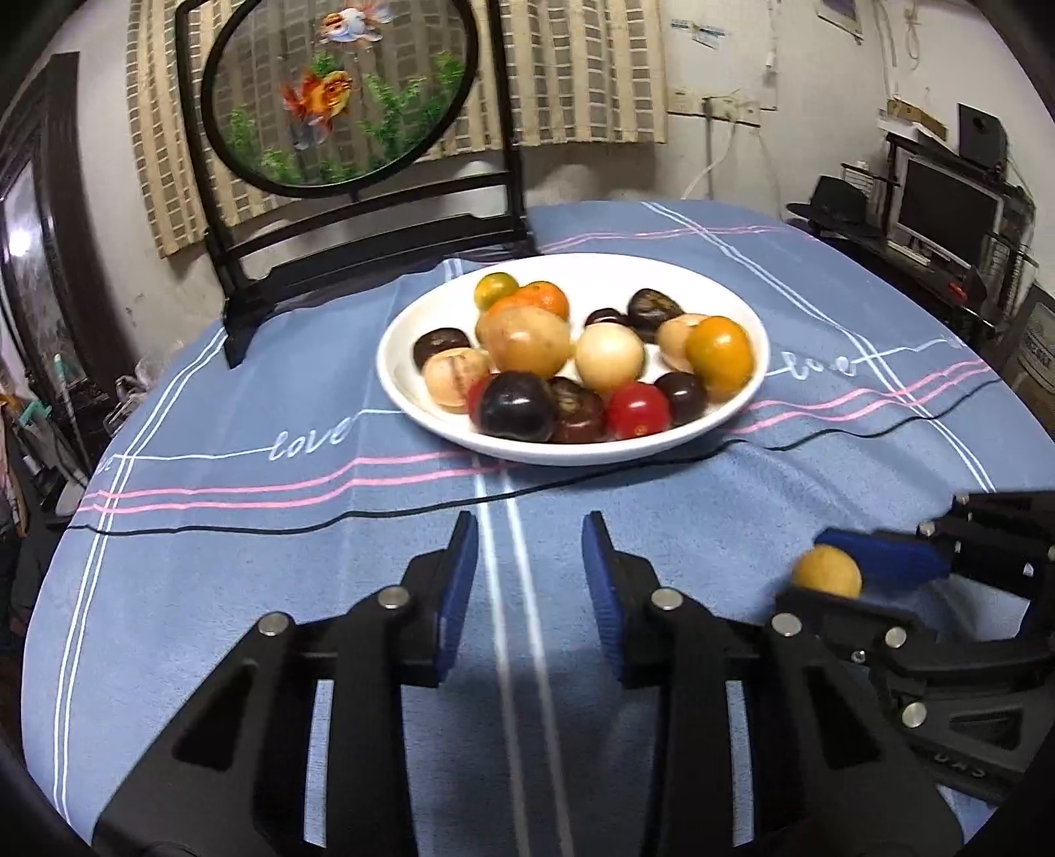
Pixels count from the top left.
Question: The arm sets a ruler down so it separates the tan round fruit located at column 829, row 569 from the dark fruit located at column 518, row 409. Which side of the ruler is the tan round fruit located at column 829, row 569 on in the image, left or right?
Answer: right

Question: If a radar at the camera scanned the scene, which of the tan round fruit located at column 829, row 569 or the dark fruit located at column 518, row 409 would give the longer echo delay?
Answer: the dark fruit

Question: To decrease the gap between the tan round fruit located at column 829, row 569 and the dark fruit located at column 518, row 409 by moving only the tan round fruit located at column 829, row 569, do I sweep it left or right in the image?
Answer: left

